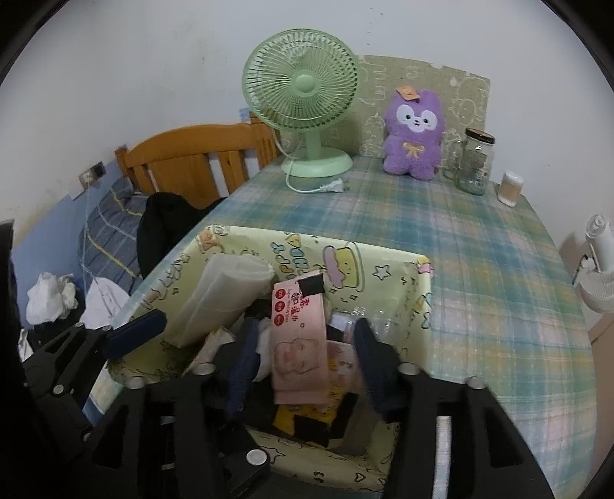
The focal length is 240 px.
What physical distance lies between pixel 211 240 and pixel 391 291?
0.521 feet

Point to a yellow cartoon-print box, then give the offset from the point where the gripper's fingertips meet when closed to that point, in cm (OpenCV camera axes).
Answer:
(418, 306), offset (6.9, -1.0, 0.4)

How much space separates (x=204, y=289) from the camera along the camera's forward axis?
0.480 feet

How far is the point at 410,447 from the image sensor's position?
0.042 metres

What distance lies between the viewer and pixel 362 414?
5.17 inches

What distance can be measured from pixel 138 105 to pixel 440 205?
1.135 meters

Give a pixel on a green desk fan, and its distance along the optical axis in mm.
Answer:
(302, 103), 346 mm

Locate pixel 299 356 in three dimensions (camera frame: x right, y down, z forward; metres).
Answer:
(-0.004, 0.060, 0.145)

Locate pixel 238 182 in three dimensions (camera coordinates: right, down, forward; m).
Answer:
(-0.228, -0.278, 0.751)

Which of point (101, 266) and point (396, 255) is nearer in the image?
point (396, 255)

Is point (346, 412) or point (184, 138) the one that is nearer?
point (346, 412)

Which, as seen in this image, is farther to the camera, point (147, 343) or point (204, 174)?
point (204, 174)

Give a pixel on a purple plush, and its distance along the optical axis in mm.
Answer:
(414, 134), 402 mm

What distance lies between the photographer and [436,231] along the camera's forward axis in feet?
1.070

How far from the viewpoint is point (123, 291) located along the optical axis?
0.629 metres

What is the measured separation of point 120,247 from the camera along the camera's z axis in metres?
0.688

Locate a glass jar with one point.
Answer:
[476, 161]

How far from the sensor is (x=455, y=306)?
23.0cm

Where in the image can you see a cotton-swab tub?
(511,187)

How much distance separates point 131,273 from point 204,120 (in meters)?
0.575

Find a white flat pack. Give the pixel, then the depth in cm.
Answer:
[218,295], 14.7 cm

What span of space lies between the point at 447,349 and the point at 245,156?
735 millimetres

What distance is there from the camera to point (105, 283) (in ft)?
2.033
